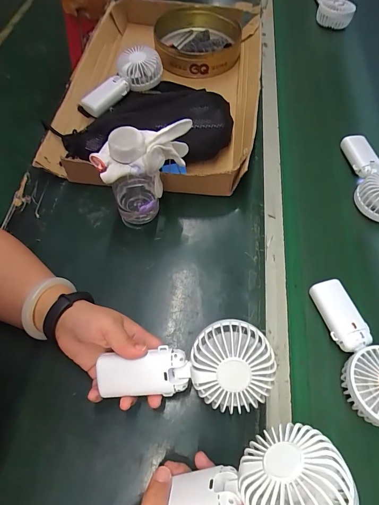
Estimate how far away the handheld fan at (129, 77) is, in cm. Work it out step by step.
Edge pixels: (78, 106), (161, 62)
True span ≈ 18.5 cm
Span in pixels = sqrt((161 - 78)^2 + (106 - 62)^2) = 94 px
Focal length ≈ 310 px
Depth = focal length * true span / span in pixels = 310 * 18.5 / 94 = 61.0 cm
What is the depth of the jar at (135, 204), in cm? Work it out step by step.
Edge pixels: (130, 175), (144, 225)
True span ≈ 7.7 cm
Span in pixels = sqrt((144 - 130)^2 + (225 - 175)^2) = 52 px
Depth = focal length * true span / span in pixels = 310 * 7.7 / 52 = 45.9 cm
